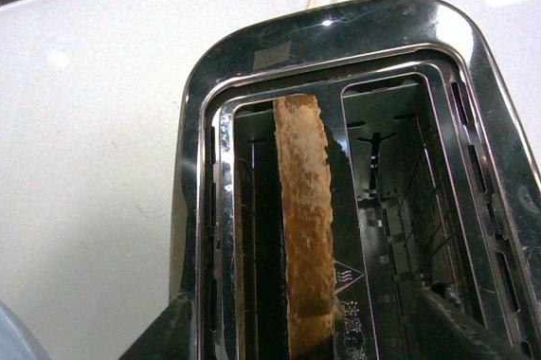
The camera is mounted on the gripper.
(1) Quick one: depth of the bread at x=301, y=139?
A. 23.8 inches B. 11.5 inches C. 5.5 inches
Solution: C. 5.5 inches
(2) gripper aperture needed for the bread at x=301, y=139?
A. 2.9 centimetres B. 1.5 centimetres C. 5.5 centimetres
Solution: B. 1.5 centimetres
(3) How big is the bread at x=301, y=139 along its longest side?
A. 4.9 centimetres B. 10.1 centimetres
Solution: B. 10.1 centimetres
